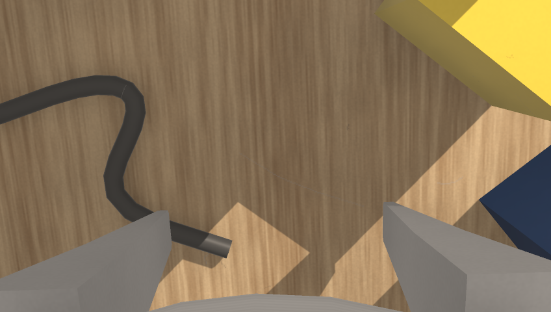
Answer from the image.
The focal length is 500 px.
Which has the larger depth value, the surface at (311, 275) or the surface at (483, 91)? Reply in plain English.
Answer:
The surface at (311, 275) is more distant.
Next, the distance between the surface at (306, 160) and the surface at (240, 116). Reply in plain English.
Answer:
I'd say 2.5 cm.
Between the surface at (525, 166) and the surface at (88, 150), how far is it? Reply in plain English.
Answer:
Approximately 13.9 cm.
